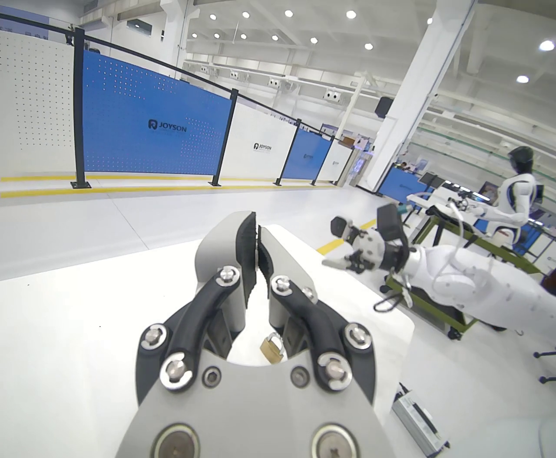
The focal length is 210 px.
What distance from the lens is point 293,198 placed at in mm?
3237

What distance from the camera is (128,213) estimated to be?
160.2 cm

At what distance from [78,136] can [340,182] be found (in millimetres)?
4878

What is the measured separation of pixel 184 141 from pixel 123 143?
0.580 meters

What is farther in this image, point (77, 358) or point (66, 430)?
point (77, 358)

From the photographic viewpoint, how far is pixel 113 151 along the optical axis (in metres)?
1.741

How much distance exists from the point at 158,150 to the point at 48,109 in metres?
0.855

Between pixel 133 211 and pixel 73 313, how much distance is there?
5.013 ft

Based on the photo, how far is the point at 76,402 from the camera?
240 millimetres

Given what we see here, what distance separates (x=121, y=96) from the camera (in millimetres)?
1571

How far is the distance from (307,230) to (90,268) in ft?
7.447

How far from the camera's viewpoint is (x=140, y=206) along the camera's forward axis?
1.719 m

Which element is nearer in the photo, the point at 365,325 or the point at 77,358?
the point at 77,358

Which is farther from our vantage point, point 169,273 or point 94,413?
point 169,273

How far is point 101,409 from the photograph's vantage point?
0.246 m

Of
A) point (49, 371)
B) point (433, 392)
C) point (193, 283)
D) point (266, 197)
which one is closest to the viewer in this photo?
point (49, 371)

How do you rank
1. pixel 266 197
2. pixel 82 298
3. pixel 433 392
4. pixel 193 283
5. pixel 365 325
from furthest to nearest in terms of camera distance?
1. pixel 266 197
2. pixel 433 392
3. pixel 365 325
4. pixel 193 283
5. pixel 82 298

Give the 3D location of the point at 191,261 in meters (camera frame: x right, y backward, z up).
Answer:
(-0.186, -0.535, -0.078)

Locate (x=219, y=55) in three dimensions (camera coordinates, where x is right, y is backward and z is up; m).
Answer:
(-1.341, -6.091, 5.391)

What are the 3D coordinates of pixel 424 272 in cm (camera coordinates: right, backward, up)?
(30.3, -37.7, -7.6)

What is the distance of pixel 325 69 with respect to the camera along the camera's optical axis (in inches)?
217.31

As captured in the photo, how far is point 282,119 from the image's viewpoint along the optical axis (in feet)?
9.730

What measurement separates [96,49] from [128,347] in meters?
2.078
